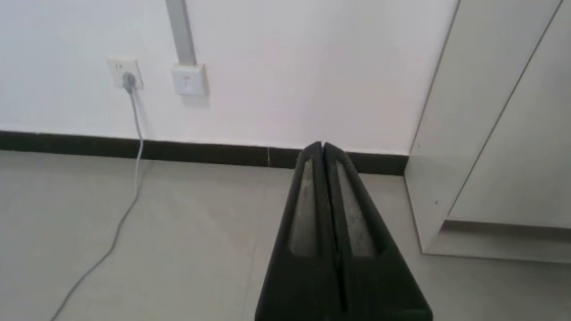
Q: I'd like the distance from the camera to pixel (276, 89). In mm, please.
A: ~859 millimetres.
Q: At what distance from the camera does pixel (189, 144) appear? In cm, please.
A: ~97.6 centimetres.
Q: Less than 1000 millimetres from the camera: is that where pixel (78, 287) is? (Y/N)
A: Y.
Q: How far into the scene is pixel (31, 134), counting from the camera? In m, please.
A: ~0.987 metres.
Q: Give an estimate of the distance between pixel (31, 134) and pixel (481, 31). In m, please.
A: ~1.189 metres.
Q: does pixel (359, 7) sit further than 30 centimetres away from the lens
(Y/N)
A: Y.
